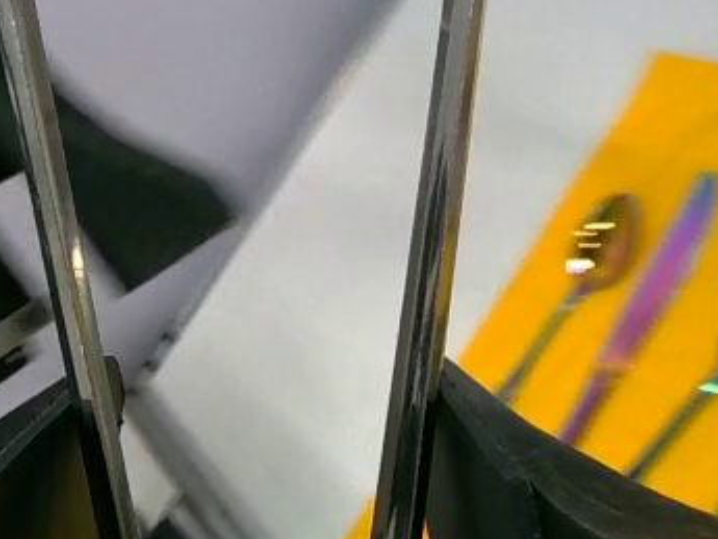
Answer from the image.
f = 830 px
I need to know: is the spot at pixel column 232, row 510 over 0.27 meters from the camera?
yep

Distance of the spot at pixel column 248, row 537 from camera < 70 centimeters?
yep

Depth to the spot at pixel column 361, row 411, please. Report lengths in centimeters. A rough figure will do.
52

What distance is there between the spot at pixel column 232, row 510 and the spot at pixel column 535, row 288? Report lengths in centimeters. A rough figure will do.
26

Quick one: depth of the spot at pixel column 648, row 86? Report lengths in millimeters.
491

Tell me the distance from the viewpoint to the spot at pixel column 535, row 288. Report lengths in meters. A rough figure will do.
0.48

